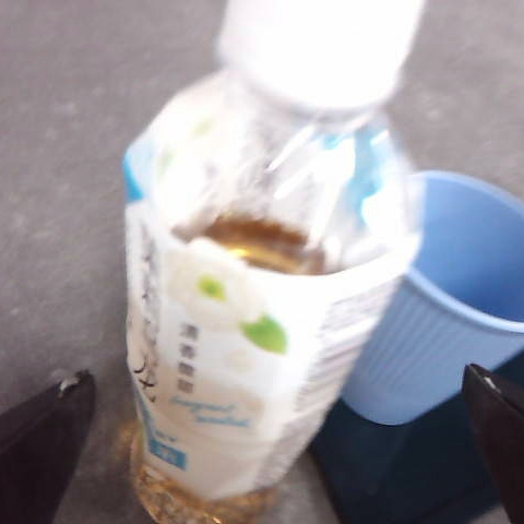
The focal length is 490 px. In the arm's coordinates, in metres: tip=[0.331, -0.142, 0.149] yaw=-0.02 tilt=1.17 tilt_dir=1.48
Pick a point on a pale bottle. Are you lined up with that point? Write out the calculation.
Pale bottle: pixel (252, 361)
Going straight down, the gripper lands at: (285, 381)
Gap right in the image ≈ -0.010 m
Gap up in the image ≈ -0.006 m, after correcting for the viewing angle (in raw pixels, the point is above the landing spot)
Image right, in the arm's axes = (cos(yaw), sin(yaw)) = (cos(-0.02), sin(-0.02)) = (1.000, -0.020)
Image up, in the arm's axes = (-sin(yaw), cos(yaw)) = (0.020, 1.000)
Move = gap right × image right + gap up × image up = -0.010 × (1.000, -0.020) + (-0.006) × (0.020, 1.000) = (-0.010, -0.006) m
Goal = tip + move = (0.331, -0.142) + (-0.010, -0.006) = (0.321, -0.148) m
Distance to move = √((-0.010)² + (-0.006)²) = 0.012 m
Lined up (within 0.02 m)? 0.012 < 0.02, so yes
